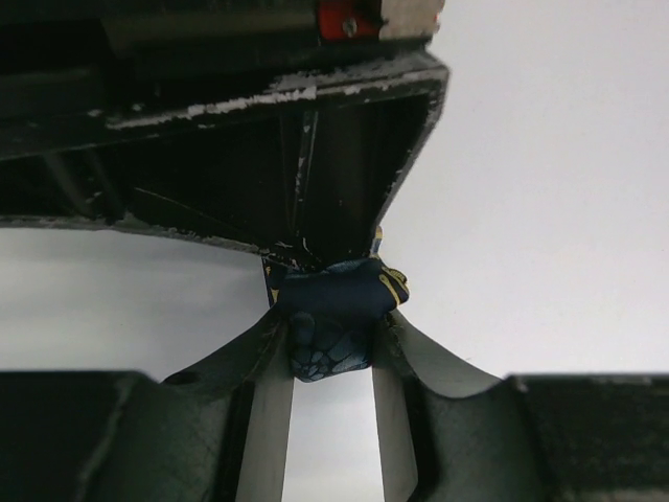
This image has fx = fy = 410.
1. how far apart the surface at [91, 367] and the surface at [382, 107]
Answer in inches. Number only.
5.7
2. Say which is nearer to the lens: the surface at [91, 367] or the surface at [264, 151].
surface at [264, 151]
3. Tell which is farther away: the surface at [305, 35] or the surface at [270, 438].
surface at [270, 438]
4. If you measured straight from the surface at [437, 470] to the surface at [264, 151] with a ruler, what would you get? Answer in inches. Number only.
2.3
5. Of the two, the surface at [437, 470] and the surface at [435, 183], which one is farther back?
surface at [435, 183]
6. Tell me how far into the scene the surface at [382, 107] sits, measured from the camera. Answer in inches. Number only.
2.6
